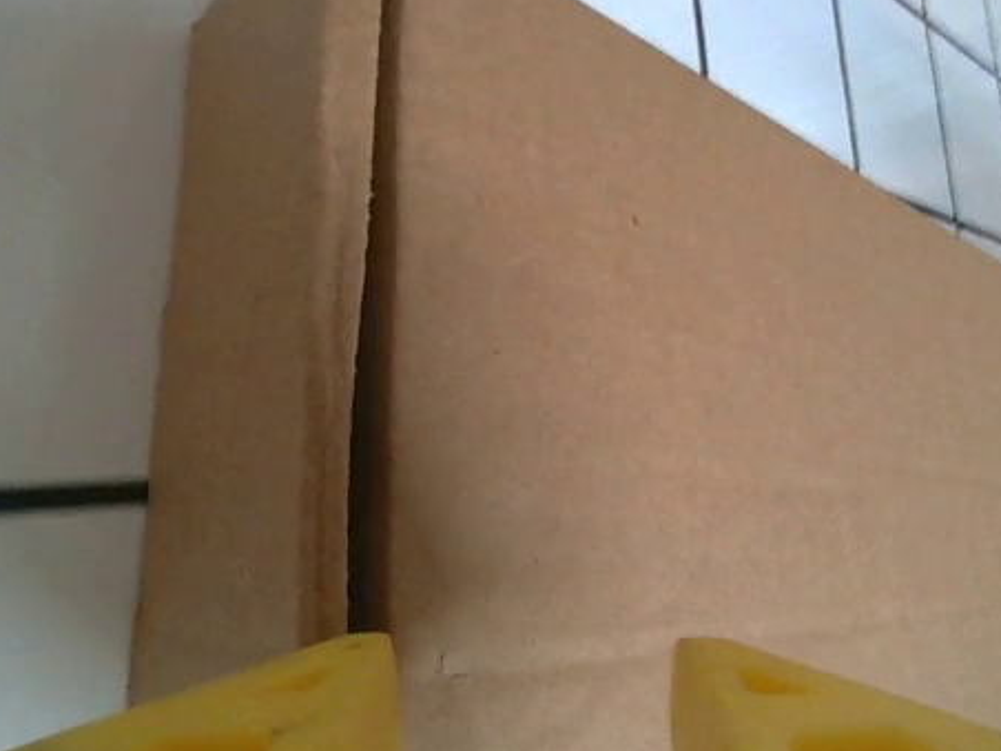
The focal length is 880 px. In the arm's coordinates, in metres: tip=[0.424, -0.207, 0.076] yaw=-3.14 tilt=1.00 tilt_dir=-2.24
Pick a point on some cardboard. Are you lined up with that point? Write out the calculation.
Cardboard: pixel (246, 519)
Going straight down, the gripper lands at: (453, 670)
Gap right in the image ≈ -0.017 m
Gap up in the image ≈ 0.017 m
Image right, in the arm's axes = (cos(yaw), sin(yaw)) = (cos(-3.14), sin(-3.14)) = (-1.000, -0.002)
Image up, in the arm's axes = (-sin(yaw), cos(yaw)) = (0.002, -1.000)
Move = gap right · image right + gap up · image up = -0.017 · (-1.000, -0.002) + 0.017 · (0.002, -1.000) = (0.017, -0.017) m
New position = tip + move = (0.424, -0.207) + (0.017, -0.017) = (0.441, -0.224) m
Distance to move = √(0.017² + (-0.017)²) = 0.024 m
Lined up (within 0.02 m)? 0.024 ≥ 0.02, so no
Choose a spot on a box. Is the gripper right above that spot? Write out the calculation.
Box: pixel (685, 386)
Going straight down, the gripper lands at: (453, 670)
Gap right in the image ≈ 0.048 m
Gap up in the image ≈ 0.042 m
Image right, in the arm's axes = (cos(yaw), sin(yaw)) = (cos(-3.14), sin(-3.14)) = (-1.000, -0.002)
Image up, in the arm's axes = (-sin(yaw), cos(yaw)) = (0.002, -1.000)
Move = gap right · image right + gap up · image up = 0.048 · (-1.000, -0.002) + 0.042 · (0.002, -1.000) = (-0.048, -0.042) m
New position = tip + move = (0.424, -0.207) + (-0.048, -0.042) = (0.376, -0.249) m
Distance to move = √((-0.048)² + (-0.042)²) = 0.064 m
Lined up (within 0.02 m)? 0.064 ≥ 0.02, so no
